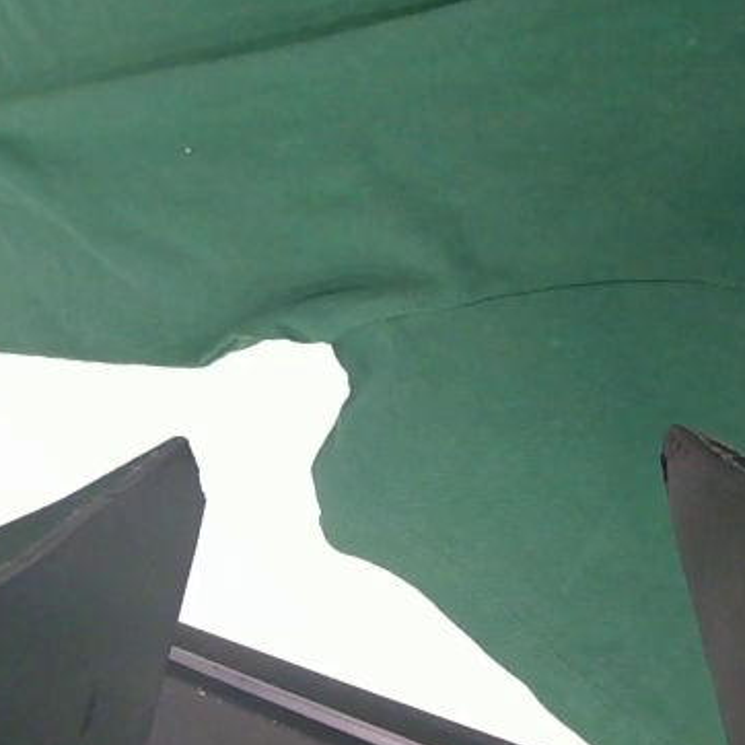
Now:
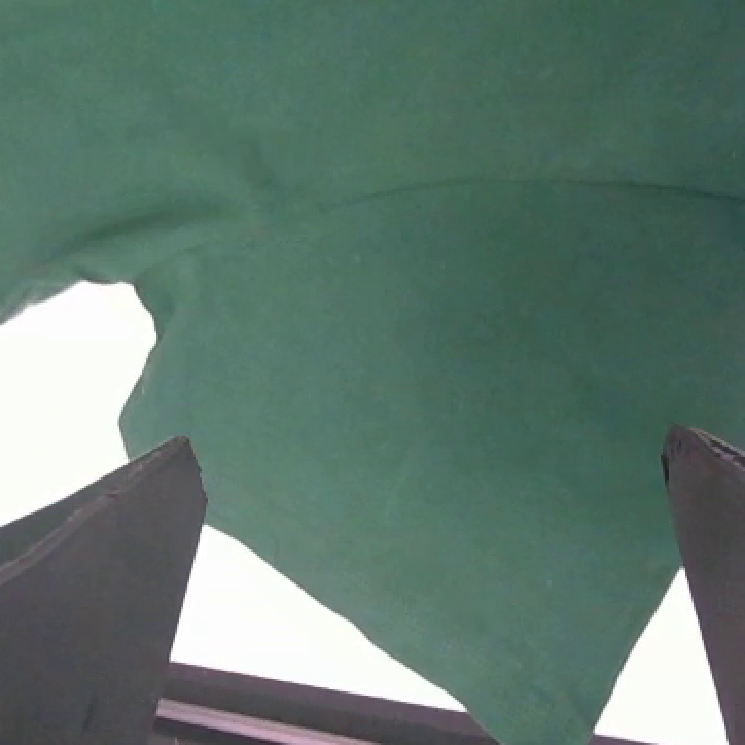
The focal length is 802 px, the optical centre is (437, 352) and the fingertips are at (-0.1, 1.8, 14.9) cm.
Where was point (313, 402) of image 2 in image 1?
[500, 473]
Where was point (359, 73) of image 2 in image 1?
[569, 163]
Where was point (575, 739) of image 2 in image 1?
out of view
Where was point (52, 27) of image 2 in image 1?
[267, 98]
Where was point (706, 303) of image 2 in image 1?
out of view
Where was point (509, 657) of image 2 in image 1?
[684, 744]
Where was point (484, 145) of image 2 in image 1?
[701, 246]
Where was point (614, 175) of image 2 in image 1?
out of view
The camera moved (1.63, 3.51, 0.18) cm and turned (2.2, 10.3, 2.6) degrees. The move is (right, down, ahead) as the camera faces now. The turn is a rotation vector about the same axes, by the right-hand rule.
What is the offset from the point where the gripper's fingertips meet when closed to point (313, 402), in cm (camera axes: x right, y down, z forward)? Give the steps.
Match in image 1: (500, 473)
Lens distortion: small
With the camera's turn undone = (500, 473) rotated by (-2.2, -10.3, -2.6) degrees = (362, 505)
Shift in y = 505 − 402 = 103 px
Pixels from centre = 505 − 352 = 153 px
Depth = (focal length × move down − pixels from centre × move ahead) / shift = (802 × 3.51 − 153 × 0.18) / 103 = (2815.02 − 27.54) / 103 = 2787.48 / 103 = 27.1 cm
Right of the camera = (x − centre x) × depth / focal length = (313 − 437) × 27.1 / 802 = -4.2 cm
Down from the camera = (y − centre y) × depth / focal length = (402 − 352) × 27.1 / 802 = 1.7 cm
Offset = (right, down, depth) − fingertips = (-4.2, 1.7, 27.1) − (-0.1, 1.8, 14.9) = (-4.1, -0.1, 12.2) cm
Would the fingertips close on that exact spot? no
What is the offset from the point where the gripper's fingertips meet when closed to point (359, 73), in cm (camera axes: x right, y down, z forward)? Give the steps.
Match in image 1: (569, 163)
Lens distortion: small
With the camera's turn undone = (569, 163) rotated by (-2.2, -10.3, -2.6) degrees = (415, 195)
Shift in y = 195 − 73 = 122 px
Pixels from centre = 195 − 352 = -157 px
Depth = (focal length × move down − pixels from centre × move ahead) / shift = (802 × 3.51 − (-157) × 0.18) / 122 = (2815.02 − (-28.26)) / 122 = 2843.28 / 122 = 23.3 cm
Right of the camera = (x − centre x) × depth / focal length = (359 − 437) × 23.3 / 802 = -2.3 cm
Down from the camera = (y − centre y) × depth / focal length = (73 − 352) × 23.3 / 802 = -8.1 cm
Offset = (right, down, depth) − fingertips = (-2.3, -8.1, 23.3) − (-0.1, 1.8, 14.9) = (-2.2, -9.9, 8.4) cm
Would the fingertips close on that exact spot? no
